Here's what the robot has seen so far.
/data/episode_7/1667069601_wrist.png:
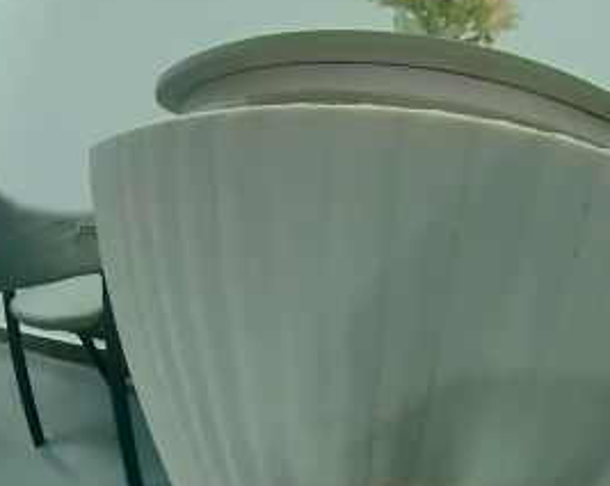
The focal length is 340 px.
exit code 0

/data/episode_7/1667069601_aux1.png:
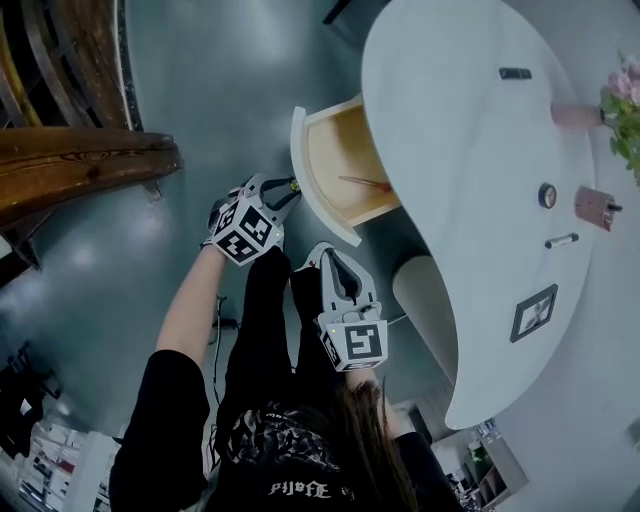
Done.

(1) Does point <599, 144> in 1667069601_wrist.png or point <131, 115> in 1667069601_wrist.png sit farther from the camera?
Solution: point <131, 115> in 1667069601_wrist.png
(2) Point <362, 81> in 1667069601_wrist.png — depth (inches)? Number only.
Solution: 7.9
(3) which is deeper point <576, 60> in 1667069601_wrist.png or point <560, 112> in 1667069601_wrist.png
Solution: point <576, 60> in 1667069601_wrist.png
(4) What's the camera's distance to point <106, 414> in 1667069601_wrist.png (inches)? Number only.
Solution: 42.2
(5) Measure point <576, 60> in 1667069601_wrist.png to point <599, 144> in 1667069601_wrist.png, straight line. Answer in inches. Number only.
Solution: 26.3
